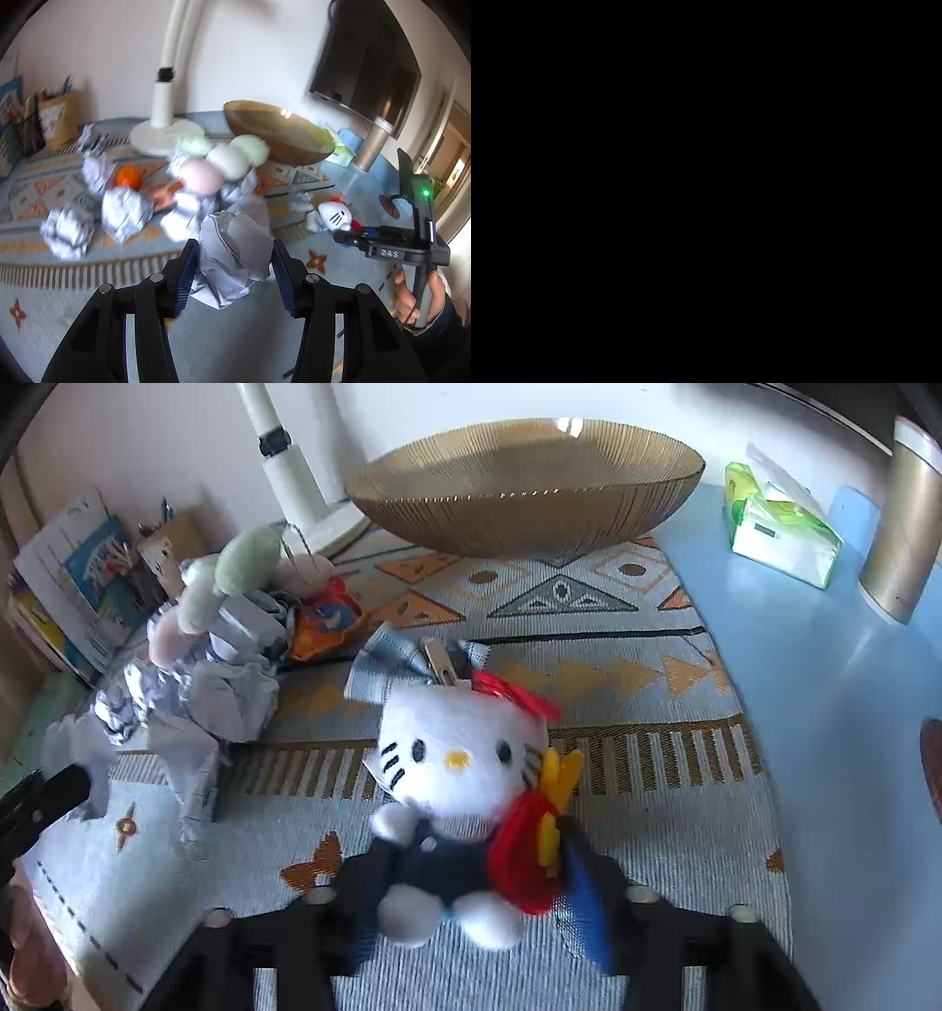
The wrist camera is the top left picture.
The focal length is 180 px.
The orange fruit at [129, 176] and the spot at [108, 216] are 6.9cm apart.
In the real scene, the spot at [273, 52] and the spot at [90, 218] are separated by 53.6cm, point to point.
A straight line from the spot at [358, 243] to the spot at [238, 64] would be 46.2cm long.
